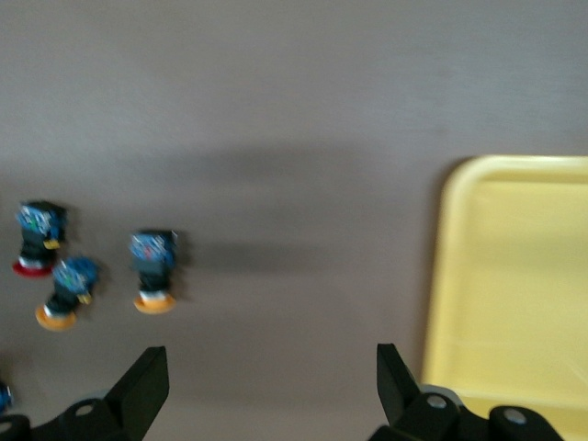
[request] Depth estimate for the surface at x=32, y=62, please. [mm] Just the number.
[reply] 353
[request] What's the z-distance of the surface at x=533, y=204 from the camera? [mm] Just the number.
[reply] 307
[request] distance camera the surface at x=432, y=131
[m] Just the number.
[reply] 0.31
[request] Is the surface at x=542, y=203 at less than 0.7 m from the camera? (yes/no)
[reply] Yes
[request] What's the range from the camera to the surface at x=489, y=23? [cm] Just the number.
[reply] 28
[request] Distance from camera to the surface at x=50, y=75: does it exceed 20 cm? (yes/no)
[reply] Yes
